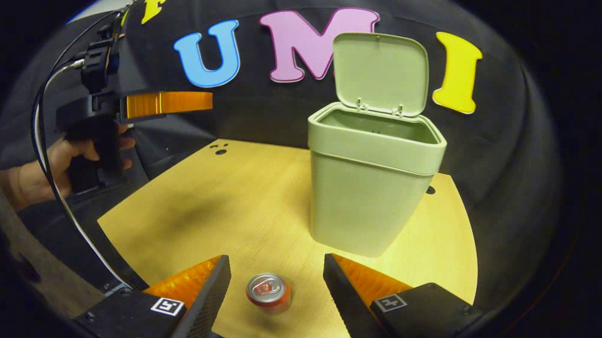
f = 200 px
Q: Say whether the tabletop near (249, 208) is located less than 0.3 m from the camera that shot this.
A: no
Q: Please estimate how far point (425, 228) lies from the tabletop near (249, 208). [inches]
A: 18.3 in
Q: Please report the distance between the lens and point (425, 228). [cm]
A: 37.5 cm
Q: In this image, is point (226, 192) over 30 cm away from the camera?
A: yes
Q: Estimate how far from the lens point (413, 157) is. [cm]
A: 20.3 cm
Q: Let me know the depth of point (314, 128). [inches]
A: 10.2 in
